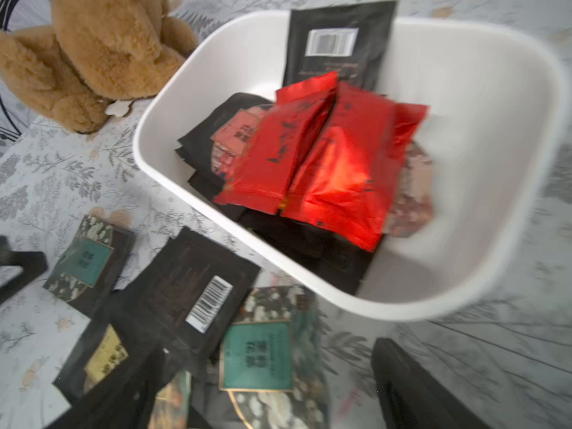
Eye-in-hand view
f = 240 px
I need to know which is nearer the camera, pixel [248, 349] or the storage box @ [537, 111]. The storage box @ [537, 111]
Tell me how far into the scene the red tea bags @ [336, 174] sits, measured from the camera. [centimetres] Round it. 13 centimetres
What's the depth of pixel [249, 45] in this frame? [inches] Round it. 9 inches
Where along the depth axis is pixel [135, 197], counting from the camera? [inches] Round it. 10 inches
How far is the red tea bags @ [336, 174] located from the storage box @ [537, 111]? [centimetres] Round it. 9 centimetres
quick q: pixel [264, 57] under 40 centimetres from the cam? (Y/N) Y
